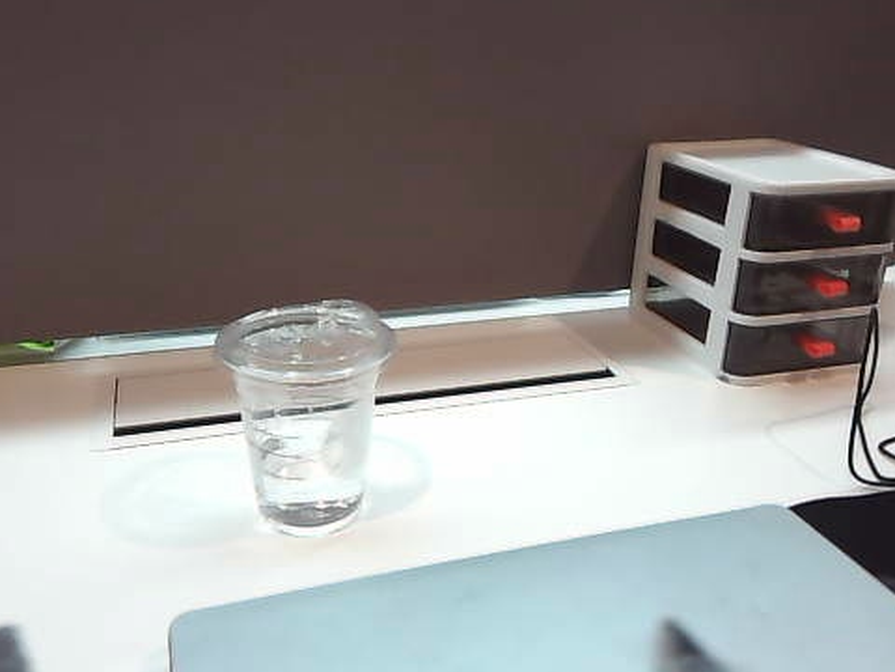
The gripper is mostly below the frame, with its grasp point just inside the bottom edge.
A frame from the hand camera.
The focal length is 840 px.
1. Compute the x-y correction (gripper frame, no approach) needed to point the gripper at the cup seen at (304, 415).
51 millimetres left, then 171 millimetres down
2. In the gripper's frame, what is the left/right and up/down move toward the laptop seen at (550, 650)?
63 millimetres right, then 216 millimetres down
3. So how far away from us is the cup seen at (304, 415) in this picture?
427 millimetres
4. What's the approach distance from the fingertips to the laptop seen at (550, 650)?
180 millimetres
